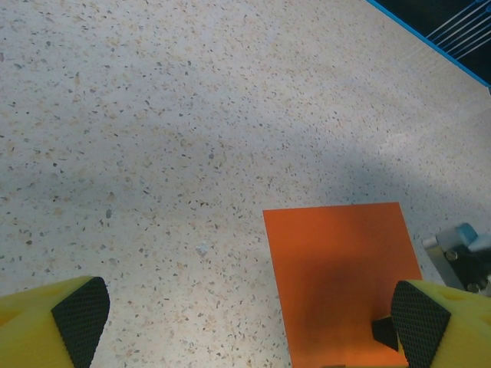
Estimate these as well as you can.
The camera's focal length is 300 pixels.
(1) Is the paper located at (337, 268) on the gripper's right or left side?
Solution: right
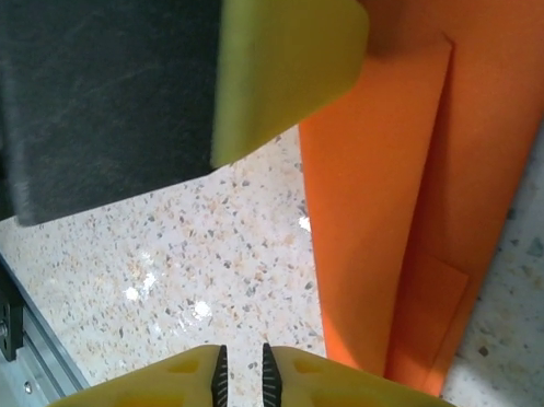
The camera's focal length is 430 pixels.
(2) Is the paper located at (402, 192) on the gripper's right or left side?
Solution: right
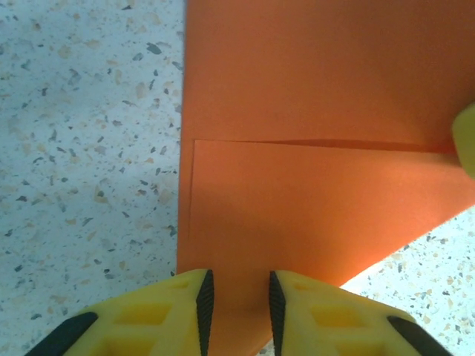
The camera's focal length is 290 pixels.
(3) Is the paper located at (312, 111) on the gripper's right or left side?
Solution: right
